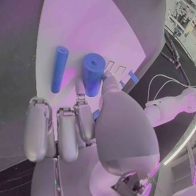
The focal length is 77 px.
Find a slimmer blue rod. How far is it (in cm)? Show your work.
Position in the image: (59, 69)
Opposite edges: (54, 92), (63, 47)
Apparent span = √((63 − 54)² + (92 − 47)²) = 46 px
True span ≈ 4.8 cm
Depth = focal length × true span / apparent span = 77 × 4.8 / 46 = 8.0 cm
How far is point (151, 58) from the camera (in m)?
0.406
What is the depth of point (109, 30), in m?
0.095
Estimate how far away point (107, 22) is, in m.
0.084
